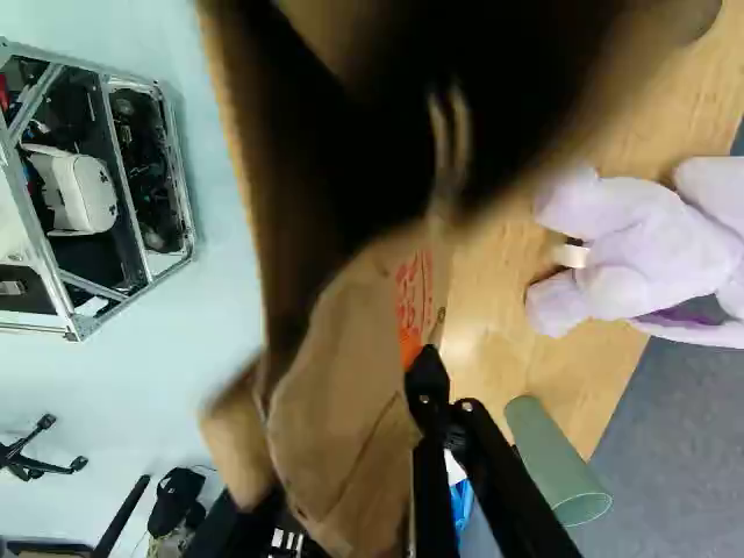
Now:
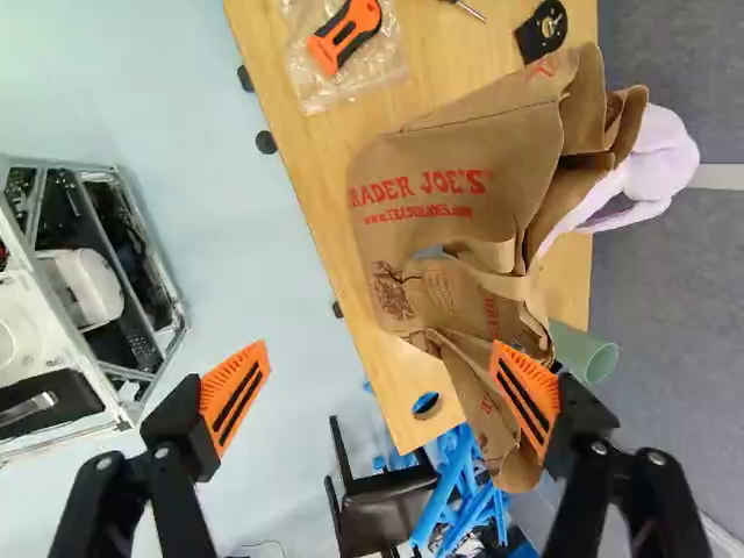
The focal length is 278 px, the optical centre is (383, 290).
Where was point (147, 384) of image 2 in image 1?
[115, 303]
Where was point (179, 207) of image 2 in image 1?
[216, 139]
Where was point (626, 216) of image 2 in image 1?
[705, 333]
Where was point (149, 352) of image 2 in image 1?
[136, 273]
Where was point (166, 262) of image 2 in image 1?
[192, 190]
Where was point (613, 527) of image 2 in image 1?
out of view
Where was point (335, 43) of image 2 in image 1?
out of view
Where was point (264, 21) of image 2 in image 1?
out of view
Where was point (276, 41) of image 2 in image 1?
out of view
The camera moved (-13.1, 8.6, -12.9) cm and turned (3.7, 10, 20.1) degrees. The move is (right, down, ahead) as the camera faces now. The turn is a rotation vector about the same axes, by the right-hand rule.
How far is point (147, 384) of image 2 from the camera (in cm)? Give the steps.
Same point in image 1: (115, 303)
Lens distortion: small
Corrected for the turn = (115, 303) rotated by (-3.7, -10, -20.1) degrees = (27, 449)
Shift in x = 27 − 147 = -120 px
Pixels from centre = 27 − 383 = -356 px
Depth = (focal length × move right − pixels from centre × move ahead) ÷ shift = (278 × (-13.1) − (-356) × (-12.9)) ÷ (-120) = (-3641.8 − 4592.4) ÷ (-120) = -8234.2 ÷ (-120) = 68.6 cm
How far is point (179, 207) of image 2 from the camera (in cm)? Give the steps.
Same point in image 1: (216, 139)
Lens distortion: small
Corrected for the turn = (216, 139) rotated by (-3.7, -10, -20.1) degrees = (102, 223)
Shift in x = 102 − 179 = -77 px
Pixels from centre = 102 − 383 = -281 px
Depth = (focal length × move right − pixels from centre × move ahead) ÷ shift = (278 × (-13.1) − (-281) × (-12.9)) ÷ (-77) = (-3641.8 − 3624.9) ÷ (-77) = -7266.7 ÷ (-77) = 94.4 cm
